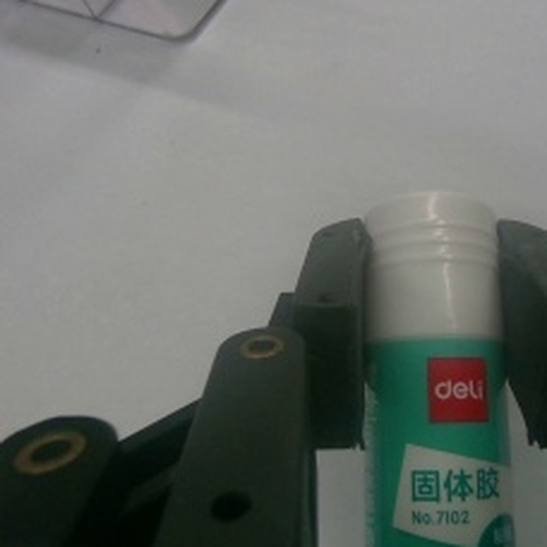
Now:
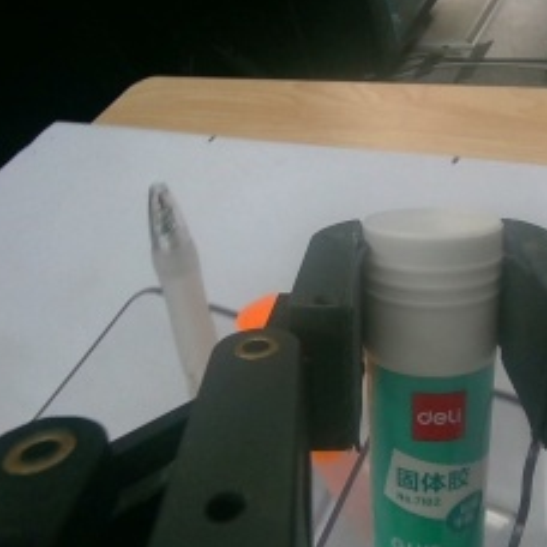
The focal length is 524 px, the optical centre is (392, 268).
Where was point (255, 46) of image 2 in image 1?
out of view
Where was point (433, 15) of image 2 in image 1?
out of view
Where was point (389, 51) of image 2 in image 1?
out of view
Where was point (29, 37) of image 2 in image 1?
out of view
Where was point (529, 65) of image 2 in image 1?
out of view
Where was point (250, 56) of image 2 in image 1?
out of view
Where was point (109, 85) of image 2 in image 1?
out of view
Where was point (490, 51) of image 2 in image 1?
out of view
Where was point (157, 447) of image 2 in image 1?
on the gripper
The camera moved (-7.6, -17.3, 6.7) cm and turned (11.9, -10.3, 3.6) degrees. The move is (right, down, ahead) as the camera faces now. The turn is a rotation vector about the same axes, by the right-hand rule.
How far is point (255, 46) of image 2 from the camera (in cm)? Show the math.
In image 1: out of view, so can't triangulate
Depth by eye ~ 144.2 cm
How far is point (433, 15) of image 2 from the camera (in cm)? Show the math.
In image 1: out of view, so can't triangulate
Depth by eye ~ 185.8 cm
